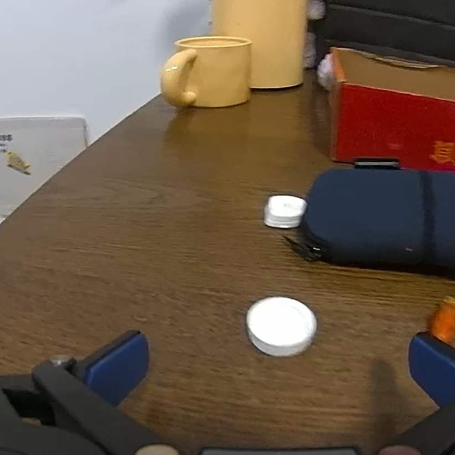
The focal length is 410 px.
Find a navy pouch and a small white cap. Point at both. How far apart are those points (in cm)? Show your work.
Navy pouch: pixel (363, 216), depth ≈ 22.4 cm
Small white cap: pixel (280, 324), depth ≈ 18.3 cm
Gap across the image ≈ 6.8 cm
Depth gap = 22.4 − 18.3 = 4.1 cm
Straight-line distance = √(gap across the image² + depth gap²) = √(6.8² + 4.1²) = 7.9 cm
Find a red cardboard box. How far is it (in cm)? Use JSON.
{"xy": [419, 114], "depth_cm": 31.6}
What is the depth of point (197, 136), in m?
0.390
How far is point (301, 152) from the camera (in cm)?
37.0
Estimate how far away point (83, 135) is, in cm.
91.9
